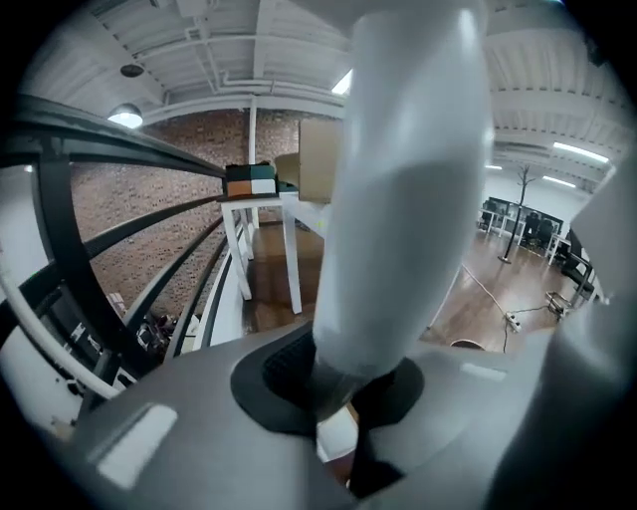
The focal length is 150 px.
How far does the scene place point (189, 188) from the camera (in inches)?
79.74

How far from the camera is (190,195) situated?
6.818 feet

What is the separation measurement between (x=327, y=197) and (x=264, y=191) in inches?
28.92

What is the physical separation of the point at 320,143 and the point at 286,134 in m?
3.02

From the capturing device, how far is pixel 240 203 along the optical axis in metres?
0.76

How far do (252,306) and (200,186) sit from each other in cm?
248.9

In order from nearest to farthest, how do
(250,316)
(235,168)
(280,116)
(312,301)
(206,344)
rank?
(206,344) < (235,168) < (250,316) < (312,301) < (280,116)

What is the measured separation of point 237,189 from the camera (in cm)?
77.4

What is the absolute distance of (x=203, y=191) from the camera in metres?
2.16

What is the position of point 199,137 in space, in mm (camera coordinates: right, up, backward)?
(-2071, 1989, -1779)

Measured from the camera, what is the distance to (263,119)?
2079 millimetres

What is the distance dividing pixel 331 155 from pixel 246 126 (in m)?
3.08

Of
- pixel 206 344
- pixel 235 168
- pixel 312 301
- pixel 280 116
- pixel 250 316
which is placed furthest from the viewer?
pixel 280 116

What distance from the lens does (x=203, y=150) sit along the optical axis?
1899mm

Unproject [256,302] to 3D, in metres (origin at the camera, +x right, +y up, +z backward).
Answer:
(-0.477, -0.368, -1.047)

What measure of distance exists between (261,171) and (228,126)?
243.3 centimetres

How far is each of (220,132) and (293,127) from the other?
1322mm

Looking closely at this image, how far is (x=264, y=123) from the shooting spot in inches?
83.37

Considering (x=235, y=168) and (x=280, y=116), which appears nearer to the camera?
(x=235, y=168)

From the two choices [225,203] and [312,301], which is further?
[312,301]

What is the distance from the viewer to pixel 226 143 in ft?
6.62

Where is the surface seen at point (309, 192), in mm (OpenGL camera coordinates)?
(-18, 98, -232)

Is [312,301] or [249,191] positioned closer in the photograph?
[249,191]
